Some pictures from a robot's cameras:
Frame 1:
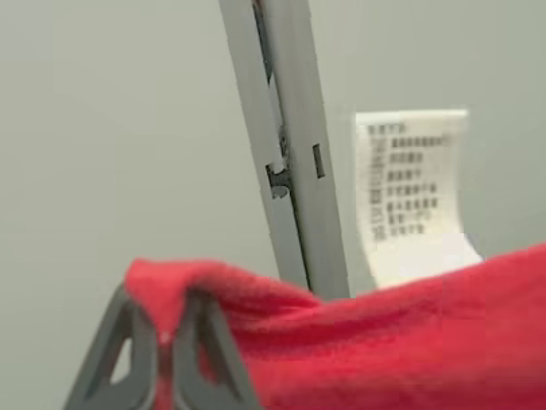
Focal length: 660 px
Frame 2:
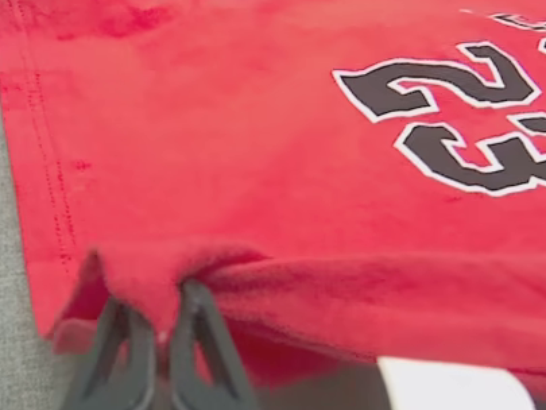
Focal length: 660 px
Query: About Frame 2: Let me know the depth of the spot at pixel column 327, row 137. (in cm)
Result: Depth: 26.9 centimetres.
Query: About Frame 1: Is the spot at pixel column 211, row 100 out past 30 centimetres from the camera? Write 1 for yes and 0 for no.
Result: 1
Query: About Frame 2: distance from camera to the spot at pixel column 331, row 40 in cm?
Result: I'd estimate 32.3 centimetres.
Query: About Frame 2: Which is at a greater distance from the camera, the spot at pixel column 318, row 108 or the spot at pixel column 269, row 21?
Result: The spot at pixel column 269, row 21 is the farther one.
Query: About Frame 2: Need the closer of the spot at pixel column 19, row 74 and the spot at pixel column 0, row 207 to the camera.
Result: That would be the spot at pixel column 0, row 207.
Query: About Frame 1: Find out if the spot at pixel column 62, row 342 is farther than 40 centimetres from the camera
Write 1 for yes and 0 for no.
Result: 1
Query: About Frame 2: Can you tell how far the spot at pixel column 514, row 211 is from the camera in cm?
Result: About 24.8 centimetres.
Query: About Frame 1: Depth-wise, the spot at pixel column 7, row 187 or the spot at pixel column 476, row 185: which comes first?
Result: It looks like the spot at pixel column 7, row 187 is nearer.
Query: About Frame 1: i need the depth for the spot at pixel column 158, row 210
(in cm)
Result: 56.7 centimetres, roughly.
